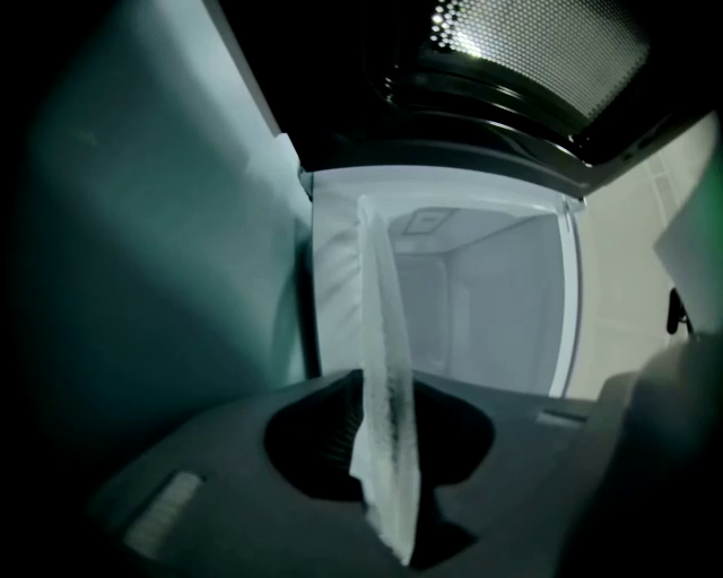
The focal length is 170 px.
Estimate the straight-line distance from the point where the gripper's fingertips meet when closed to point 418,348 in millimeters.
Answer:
274

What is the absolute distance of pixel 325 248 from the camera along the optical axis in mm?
93

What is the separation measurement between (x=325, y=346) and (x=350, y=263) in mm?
49

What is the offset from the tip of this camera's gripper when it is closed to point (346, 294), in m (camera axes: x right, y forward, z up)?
(-0.019, -0.015, 0.049)

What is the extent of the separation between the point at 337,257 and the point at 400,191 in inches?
2.36

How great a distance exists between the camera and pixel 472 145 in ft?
0.208

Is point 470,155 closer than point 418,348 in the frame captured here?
Yes

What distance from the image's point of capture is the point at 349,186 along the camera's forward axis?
9.5 cm

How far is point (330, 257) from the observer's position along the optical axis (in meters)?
0.093

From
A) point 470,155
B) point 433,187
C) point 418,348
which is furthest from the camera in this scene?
point 418,348

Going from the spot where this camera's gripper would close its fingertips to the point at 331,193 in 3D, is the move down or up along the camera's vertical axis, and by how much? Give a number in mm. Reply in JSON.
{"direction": "up", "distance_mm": 109}

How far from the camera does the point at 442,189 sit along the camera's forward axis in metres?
0.101

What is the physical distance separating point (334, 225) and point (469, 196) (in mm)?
95

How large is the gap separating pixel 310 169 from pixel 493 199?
0.127 metres

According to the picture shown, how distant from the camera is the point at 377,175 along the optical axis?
0.096m

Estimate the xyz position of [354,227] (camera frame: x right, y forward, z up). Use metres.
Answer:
(-0.007, 0.095, 0.034)

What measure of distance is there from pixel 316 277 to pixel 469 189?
0.387ft

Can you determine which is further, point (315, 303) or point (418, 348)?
point (418, 348)

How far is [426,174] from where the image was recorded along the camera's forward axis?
97 millimetres

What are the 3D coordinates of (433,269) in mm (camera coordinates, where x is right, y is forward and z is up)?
(144, 353, 37)

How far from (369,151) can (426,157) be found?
0.101ft

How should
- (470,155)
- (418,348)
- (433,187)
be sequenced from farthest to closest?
(418,348), (433,187), (470,155)

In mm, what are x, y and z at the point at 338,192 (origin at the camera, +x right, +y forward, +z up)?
(-17, 94, 57)

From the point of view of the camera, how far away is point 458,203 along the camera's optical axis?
11.4 cm

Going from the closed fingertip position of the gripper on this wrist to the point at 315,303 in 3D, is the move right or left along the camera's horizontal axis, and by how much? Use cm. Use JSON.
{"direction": "left", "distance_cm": 3.6}

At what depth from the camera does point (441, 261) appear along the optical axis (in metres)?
0.350
